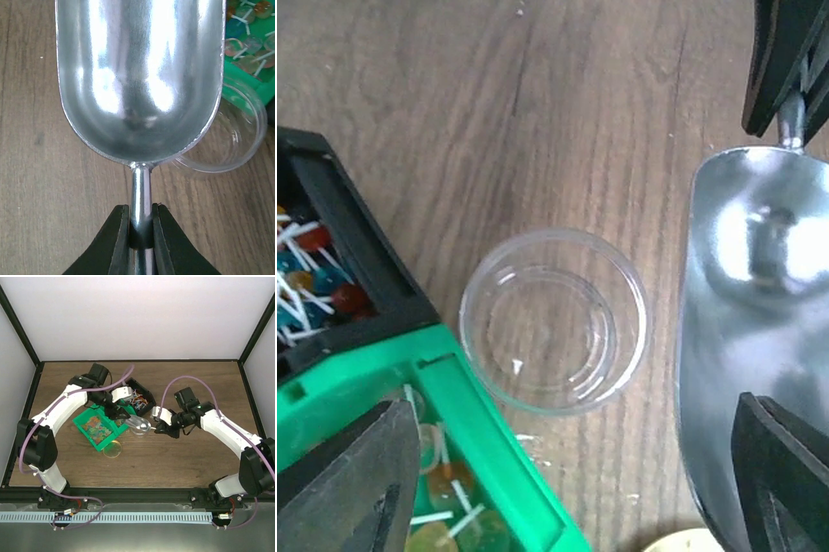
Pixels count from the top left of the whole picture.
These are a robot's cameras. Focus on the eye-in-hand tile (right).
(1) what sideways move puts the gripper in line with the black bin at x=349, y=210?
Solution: 11.0 centimeters to the left
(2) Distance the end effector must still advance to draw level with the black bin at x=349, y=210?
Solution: roughly 15.8 centimeters
